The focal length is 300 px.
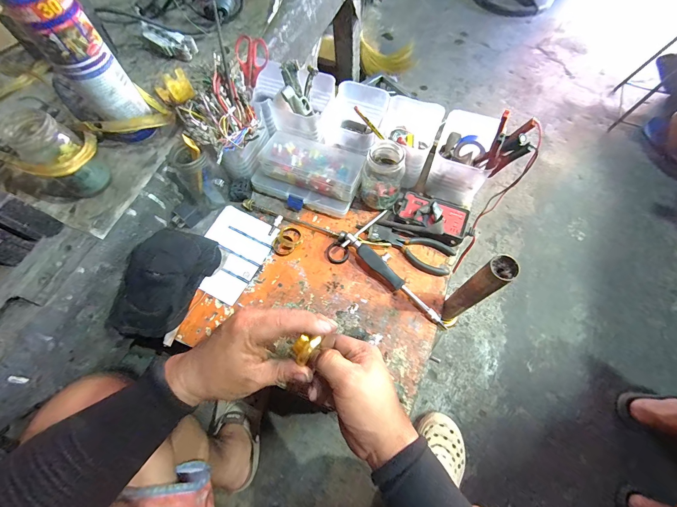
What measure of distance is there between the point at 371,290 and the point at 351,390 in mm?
186

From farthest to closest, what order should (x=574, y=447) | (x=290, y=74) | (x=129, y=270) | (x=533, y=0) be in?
(x=533, y=0) → (x=574, y=447) → (x=290, y=74) → (x=129, y=270)

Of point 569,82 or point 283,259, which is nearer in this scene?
point 283,259

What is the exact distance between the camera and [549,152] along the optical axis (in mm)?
1130

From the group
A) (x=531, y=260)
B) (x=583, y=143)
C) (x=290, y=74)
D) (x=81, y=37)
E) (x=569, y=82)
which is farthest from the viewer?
(x=569, y=82)

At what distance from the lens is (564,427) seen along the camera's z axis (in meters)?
0.79

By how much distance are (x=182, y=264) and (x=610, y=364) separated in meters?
1.13

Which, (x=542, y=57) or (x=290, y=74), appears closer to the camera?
(x=290, y=74)

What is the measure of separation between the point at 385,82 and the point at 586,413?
1.16 meters

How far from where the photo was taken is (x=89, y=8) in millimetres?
495

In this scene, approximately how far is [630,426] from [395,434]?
90.2 cm

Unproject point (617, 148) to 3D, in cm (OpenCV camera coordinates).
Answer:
(110.2, -41.6, 118.6)

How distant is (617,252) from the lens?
0.99m

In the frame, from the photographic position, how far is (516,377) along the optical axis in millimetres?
842

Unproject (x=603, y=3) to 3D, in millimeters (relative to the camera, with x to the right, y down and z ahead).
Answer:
(1360, -1284, 1543)

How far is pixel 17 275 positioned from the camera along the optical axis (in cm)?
35.9

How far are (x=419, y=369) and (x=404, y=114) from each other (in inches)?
15.67

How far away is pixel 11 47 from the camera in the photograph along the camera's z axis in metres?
0.56

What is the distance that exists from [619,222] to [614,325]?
0.37 m

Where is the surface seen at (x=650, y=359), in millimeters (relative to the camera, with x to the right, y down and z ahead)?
(890, 303, 859)

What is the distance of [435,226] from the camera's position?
0.46 metres

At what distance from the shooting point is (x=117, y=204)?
1.407 feet

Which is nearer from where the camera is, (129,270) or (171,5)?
(129,270)
